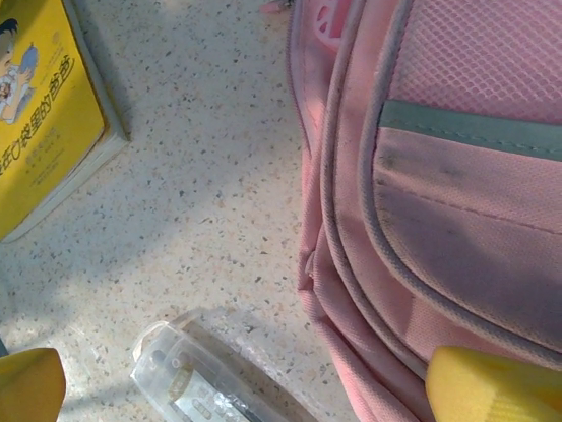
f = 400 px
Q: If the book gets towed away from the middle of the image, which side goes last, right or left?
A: right
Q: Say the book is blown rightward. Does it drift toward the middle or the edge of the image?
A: the middle
